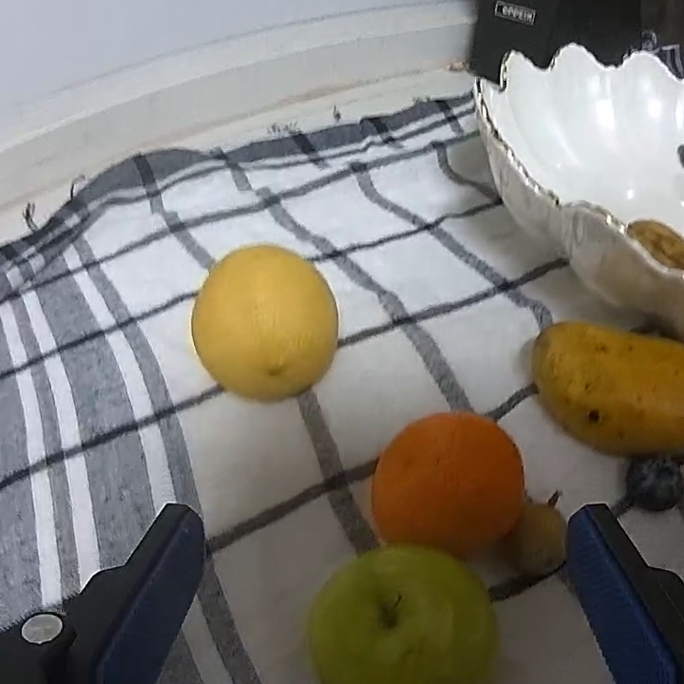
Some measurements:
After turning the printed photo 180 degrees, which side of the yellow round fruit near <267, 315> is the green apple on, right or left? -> left
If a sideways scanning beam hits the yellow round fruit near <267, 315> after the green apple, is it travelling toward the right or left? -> left
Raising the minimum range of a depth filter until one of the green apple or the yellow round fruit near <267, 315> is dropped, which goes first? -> the green apple
